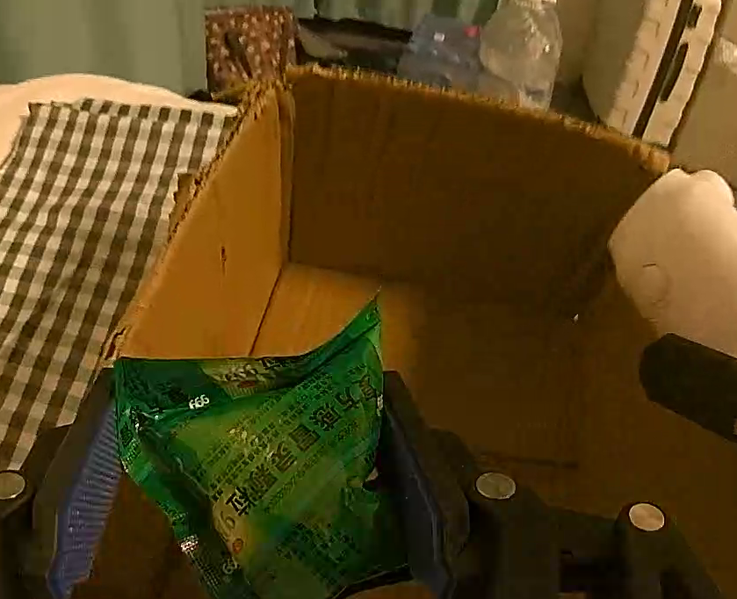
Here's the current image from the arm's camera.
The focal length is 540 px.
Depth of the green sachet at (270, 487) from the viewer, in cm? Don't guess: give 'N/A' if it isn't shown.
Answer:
9.7 cm
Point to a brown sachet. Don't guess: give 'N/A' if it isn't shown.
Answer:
N/A
